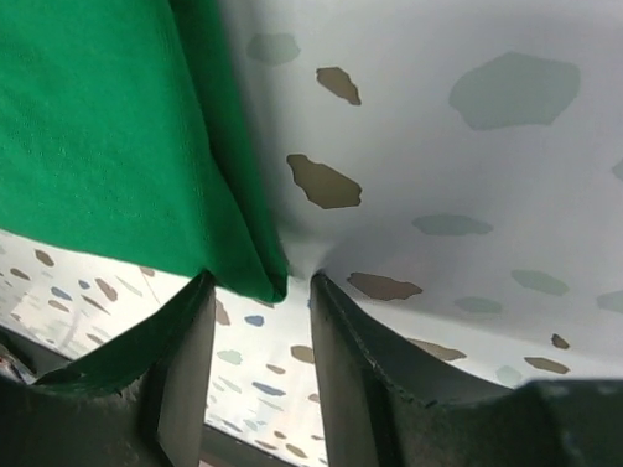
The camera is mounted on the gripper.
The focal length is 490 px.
Give me the side offset to the green cloth at (x=51, y=99), measured from the fingertips. No need to be exact. Don't use digits.
Left by five centimetres.

How much reach is still needed along the approach axis to get level with the green cloth at (x=51, y=99)? No need to be exact. Don't use digits.
Two centimetres.

